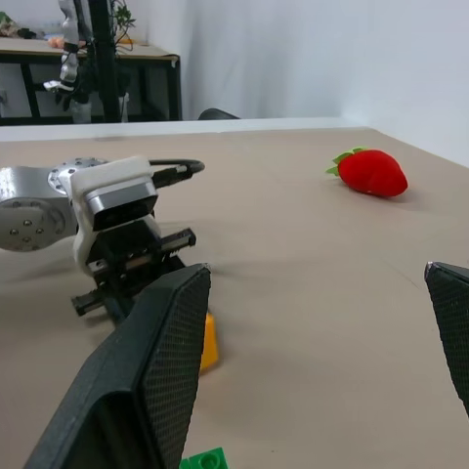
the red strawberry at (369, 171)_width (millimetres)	59
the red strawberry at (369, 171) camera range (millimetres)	514
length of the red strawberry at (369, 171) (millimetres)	93
